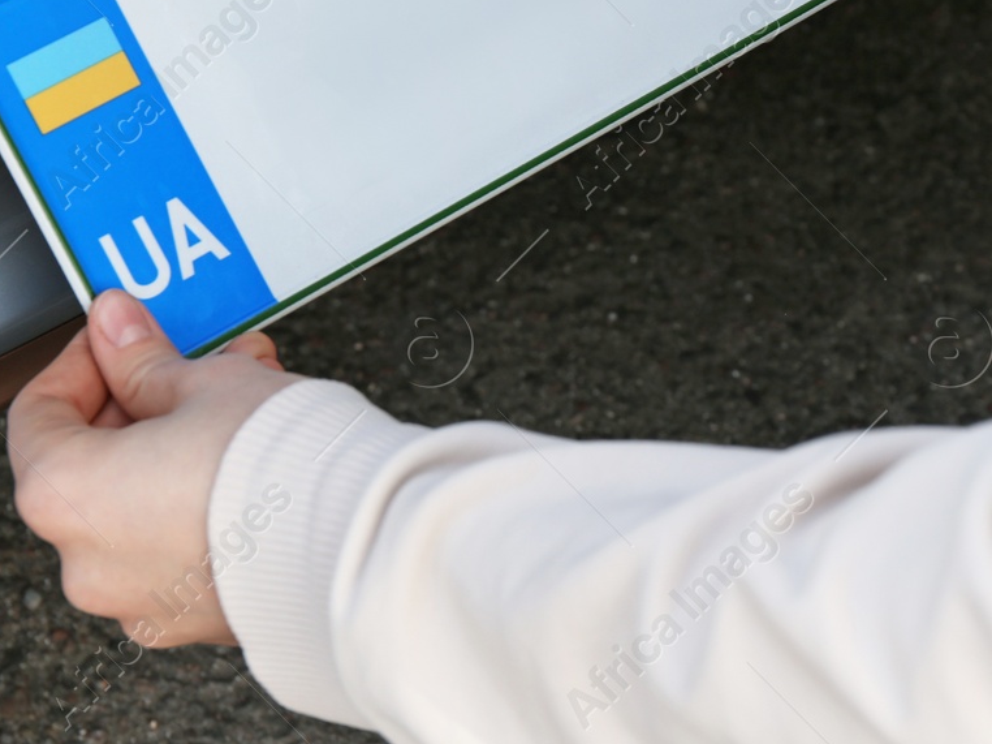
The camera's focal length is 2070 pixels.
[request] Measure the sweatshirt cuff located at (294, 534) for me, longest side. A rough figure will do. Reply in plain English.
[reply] About 90mm.
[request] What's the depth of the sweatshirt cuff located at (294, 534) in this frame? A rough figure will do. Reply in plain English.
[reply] Looks like 571mm.
